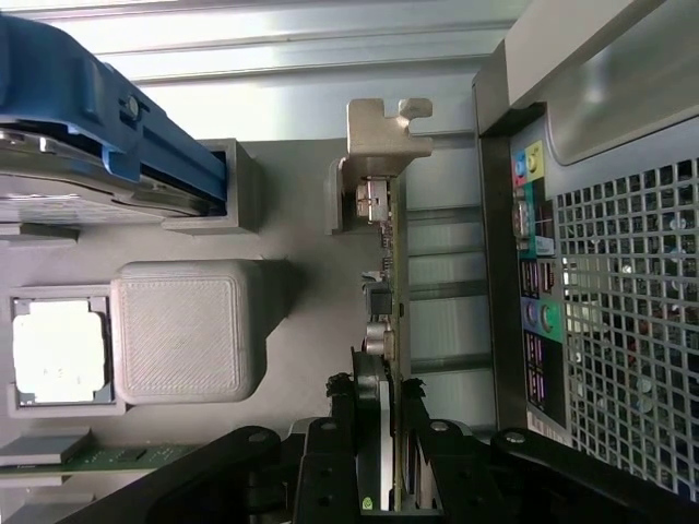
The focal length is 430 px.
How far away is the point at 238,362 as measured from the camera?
0.279 feet

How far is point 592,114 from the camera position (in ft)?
0.522

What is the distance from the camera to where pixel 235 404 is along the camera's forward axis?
227 millimetres

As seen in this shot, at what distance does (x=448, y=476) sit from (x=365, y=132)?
0.084 m

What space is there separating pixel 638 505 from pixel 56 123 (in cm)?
12.4

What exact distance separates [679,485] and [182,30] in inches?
11.01

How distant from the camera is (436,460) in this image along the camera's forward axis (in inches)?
3.45

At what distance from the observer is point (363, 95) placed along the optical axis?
0.226m

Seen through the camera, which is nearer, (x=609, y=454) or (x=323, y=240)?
(x=609, y=454)

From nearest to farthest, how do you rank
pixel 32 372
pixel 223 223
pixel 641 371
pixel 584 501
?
1. pixel 584 501
2. pixel 641 371
3. pixel 223 223
4. pixel 32 372

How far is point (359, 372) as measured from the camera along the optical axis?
15.1 cm

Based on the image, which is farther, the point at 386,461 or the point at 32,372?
the point at 32,372

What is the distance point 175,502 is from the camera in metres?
0.078

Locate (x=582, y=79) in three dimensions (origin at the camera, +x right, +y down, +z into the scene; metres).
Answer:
(0.090, -0.073, 0.164)

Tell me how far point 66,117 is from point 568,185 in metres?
0.160

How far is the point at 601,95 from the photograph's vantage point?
16.1 centimetres

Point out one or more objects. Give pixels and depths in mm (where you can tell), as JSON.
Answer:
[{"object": "gpu", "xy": [386, 285]}, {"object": "silver bracket", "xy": [383, 131], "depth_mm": 114}]

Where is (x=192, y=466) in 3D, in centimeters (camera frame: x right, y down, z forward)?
(-3.2, 4.1, 8.7)
